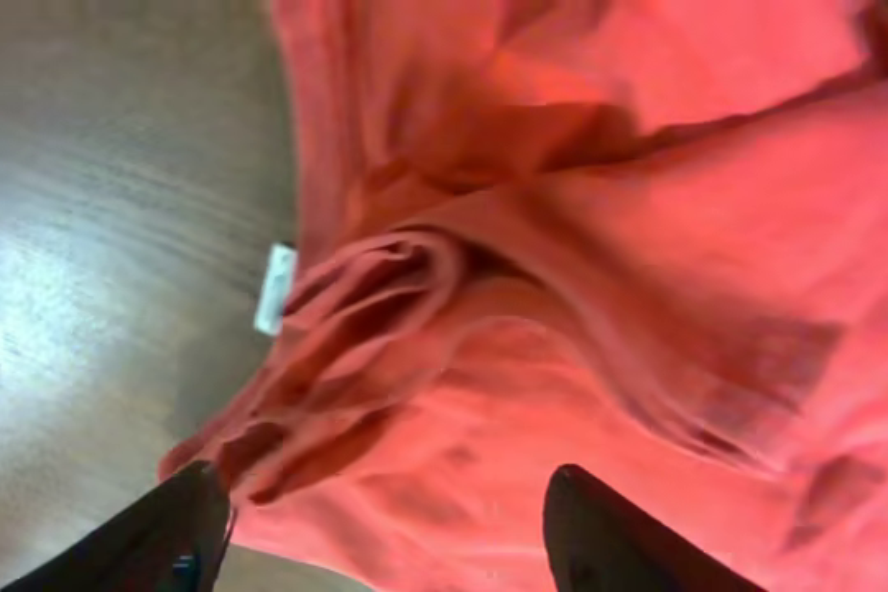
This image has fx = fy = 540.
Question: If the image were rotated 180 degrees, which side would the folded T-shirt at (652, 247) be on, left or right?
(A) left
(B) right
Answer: A

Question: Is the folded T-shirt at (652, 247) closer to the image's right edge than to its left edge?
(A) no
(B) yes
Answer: B

